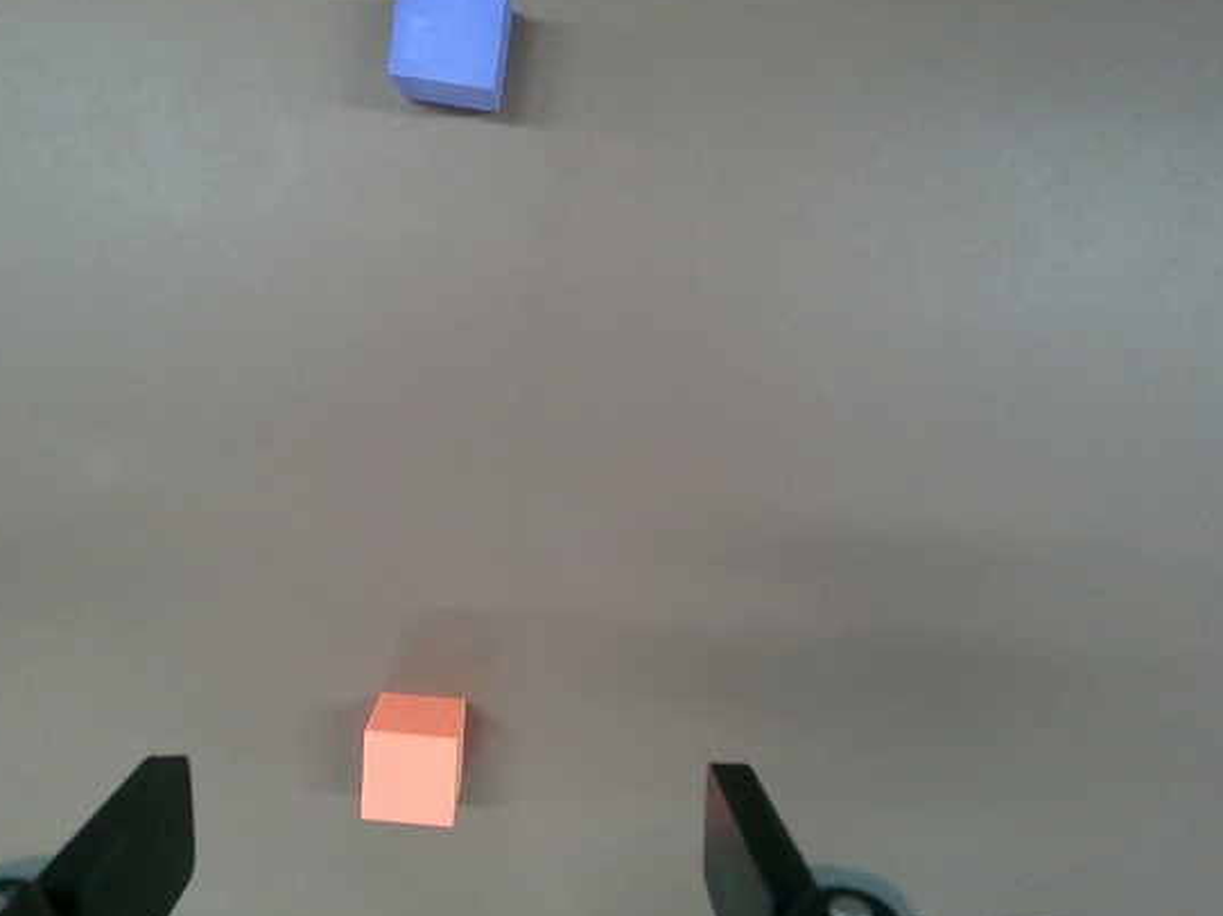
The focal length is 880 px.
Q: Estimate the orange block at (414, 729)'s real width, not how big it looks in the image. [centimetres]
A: Around 6.3 centimetres across.
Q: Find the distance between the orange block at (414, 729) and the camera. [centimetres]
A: Close to 57.0 centimetres.
